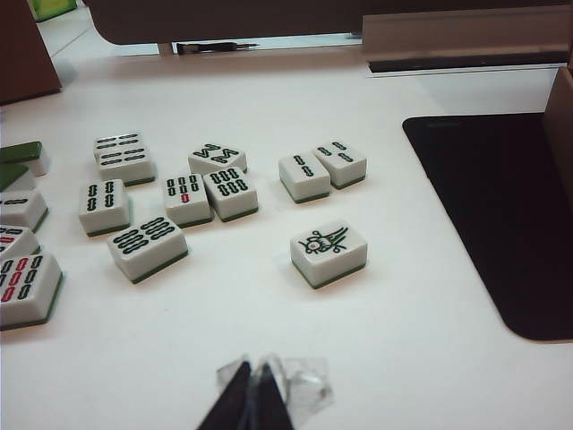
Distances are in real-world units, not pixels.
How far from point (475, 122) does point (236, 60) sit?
0.383 meters

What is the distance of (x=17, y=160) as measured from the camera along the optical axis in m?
0.381

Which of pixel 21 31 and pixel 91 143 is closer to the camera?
pixel 91 143

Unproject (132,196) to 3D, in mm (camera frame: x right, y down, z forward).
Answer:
(-143, -17, 361)

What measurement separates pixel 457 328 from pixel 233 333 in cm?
13.2

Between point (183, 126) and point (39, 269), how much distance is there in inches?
9.85

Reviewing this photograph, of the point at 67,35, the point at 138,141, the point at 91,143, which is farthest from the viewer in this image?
the point at 67,35

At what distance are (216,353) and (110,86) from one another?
0.485 m

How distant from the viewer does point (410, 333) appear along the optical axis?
23.7 centimetres

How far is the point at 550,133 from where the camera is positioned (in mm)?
399

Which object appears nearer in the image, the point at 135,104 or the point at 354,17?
the point at 135,104

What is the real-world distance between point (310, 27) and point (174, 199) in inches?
18.22

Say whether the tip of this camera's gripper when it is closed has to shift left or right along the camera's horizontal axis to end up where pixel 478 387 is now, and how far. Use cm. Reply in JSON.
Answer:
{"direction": "right", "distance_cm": 10.4}

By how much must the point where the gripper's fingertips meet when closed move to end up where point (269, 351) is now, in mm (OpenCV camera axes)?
(-5, 39, 137)

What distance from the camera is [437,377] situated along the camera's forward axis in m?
0.216

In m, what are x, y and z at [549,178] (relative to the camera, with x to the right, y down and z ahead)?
(0.220, -0.032, 0.352)

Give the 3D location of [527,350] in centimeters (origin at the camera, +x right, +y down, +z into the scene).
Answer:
(12.9, 7.5, 22.6)

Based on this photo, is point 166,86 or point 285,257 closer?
point 285,257

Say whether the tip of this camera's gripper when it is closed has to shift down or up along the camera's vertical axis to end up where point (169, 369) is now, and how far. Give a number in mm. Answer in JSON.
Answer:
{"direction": "down", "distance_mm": 47}

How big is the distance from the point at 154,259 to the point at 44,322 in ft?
0.244

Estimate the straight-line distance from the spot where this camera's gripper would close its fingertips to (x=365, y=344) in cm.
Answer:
15.1

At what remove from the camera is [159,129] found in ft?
1.522

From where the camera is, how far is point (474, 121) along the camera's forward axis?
0.443 meters

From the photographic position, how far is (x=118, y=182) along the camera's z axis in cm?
33.9

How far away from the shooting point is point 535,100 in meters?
0.485

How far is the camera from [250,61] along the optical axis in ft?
2.104

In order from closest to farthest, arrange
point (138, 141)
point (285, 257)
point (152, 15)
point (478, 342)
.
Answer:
point (478, 342) < point (285, 257) < point (138, 141) < point (152, 15)
